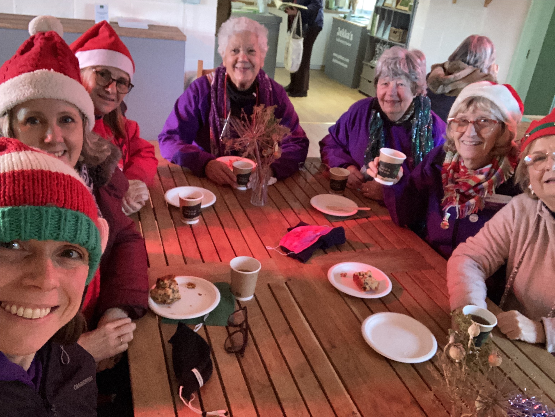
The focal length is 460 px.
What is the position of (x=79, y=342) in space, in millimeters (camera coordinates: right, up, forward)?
(-511, -345, 1193)

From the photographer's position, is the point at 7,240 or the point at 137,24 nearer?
the point at 7,240

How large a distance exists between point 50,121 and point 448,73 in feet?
10.7

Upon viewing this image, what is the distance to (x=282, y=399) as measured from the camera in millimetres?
1080

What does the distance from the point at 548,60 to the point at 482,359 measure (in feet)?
21.7

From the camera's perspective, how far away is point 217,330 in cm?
127

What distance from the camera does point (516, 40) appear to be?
6.07 meters

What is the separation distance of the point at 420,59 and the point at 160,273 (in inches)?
70.6

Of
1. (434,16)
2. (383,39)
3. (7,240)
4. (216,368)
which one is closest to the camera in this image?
(7,240)

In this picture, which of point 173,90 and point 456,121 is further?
point 173,90

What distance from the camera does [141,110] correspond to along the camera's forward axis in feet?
12.6

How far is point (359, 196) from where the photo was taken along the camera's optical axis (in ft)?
7.35

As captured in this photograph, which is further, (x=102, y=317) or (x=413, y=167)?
(x=413, y=167)

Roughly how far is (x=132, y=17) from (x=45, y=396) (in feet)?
11.7

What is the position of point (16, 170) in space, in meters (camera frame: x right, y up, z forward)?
(-0.40, 0.06, 0.70)

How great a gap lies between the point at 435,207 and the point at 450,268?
53cm

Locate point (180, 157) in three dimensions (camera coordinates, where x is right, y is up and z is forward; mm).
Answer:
(-483, 257, 2309)

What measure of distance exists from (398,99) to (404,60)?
20cm

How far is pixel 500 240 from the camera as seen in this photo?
1.57 metres

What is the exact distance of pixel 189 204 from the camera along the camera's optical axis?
177cm

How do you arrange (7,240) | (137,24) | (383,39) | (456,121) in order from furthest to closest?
(383,39) → (137,24) → (456,121) → (7,240)

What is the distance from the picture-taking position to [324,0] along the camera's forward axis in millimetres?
7336

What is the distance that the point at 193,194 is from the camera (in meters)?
2.06
